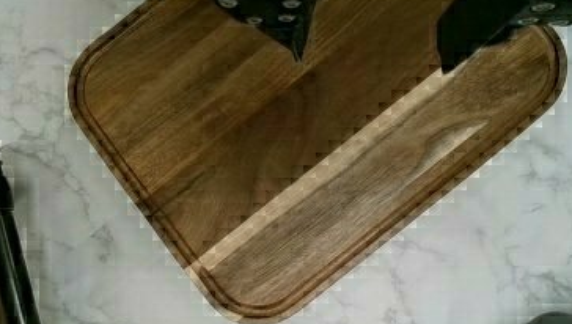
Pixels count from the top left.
1. How far off is the wooden tray located at (316, 159) from whoever took this picture? Report lengths in cm.
Somewhere near 43.5 centimetres.
2. i need the depth for the surface at (40, 7)
Report lengths in cm.
Roughly 47.3 centimetres from the viewpoint.
3. How far into the scene is the surface at (421, 288), counting from the camera? Report lengths in cm.
It's 42.9 centimetres away.
4. Judge whether the surface at (420, 54) lies more than 90 centimetres away from the camera. Return a boolean.
false
5. Estimate how far from the lens the surface at (22, 121) is. Report lengths in cm.
It's 46.3 centimetres away.
6. What's the distance from my viewpoint to the surface at (65, 43)? Report lengths in cm.
Looks like 46.8 centimetres.
7. At what distance from the camera does the surface at (148, 249) appear? Report lengths in cm.
Around 44.6 centimetres.
